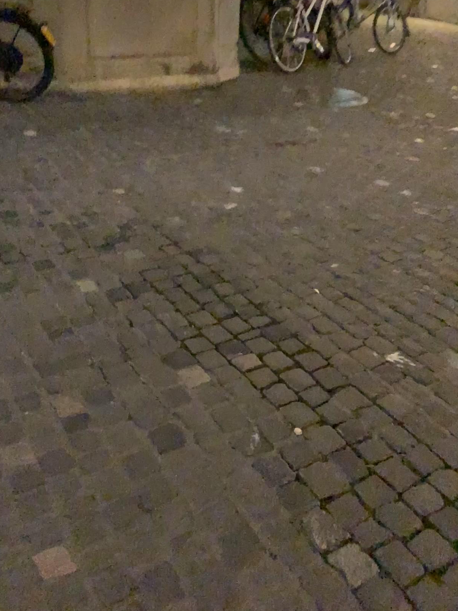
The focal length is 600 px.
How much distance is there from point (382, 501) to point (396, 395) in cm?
44

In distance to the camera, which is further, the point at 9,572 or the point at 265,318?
the point at 265,318

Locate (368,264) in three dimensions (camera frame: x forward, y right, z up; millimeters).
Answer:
(2688, 620, 183)

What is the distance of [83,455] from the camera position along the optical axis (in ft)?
5.27

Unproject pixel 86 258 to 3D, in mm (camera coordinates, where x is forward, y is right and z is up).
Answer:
(2561, -607, 199)

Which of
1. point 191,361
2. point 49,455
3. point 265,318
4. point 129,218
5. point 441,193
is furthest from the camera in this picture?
point 441,193

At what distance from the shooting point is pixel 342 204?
3307 mm

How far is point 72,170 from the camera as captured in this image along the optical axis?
346 cm

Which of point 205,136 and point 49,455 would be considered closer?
point 49,455

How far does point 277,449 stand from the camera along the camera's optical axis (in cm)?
168

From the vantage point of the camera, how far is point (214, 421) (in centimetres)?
176

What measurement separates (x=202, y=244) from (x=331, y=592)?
172cm

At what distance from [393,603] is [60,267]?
5.76 ft

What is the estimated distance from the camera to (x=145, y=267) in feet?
8.31

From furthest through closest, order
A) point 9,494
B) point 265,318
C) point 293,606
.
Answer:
point 265,318 > point 9,494 > point 293,606

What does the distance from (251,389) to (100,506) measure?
608 mm

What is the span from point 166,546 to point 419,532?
2.01 ft

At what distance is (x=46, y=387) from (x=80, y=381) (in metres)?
0.10

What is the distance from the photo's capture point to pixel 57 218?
2893mm

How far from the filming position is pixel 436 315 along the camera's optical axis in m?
2.36

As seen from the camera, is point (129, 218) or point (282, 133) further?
point (282, 133)

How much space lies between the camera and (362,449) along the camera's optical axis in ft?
5.60

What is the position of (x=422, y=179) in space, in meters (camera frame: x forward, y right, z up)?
(3.79, 1.22, 0.80)
